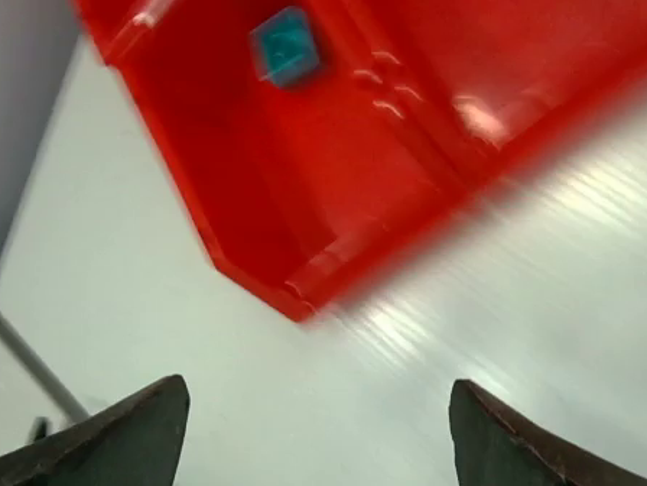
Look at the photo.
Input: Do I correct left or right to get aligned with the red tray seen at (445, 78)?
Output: right
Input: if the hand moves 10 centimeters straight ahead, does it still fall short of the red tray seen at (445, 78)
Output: Yep.
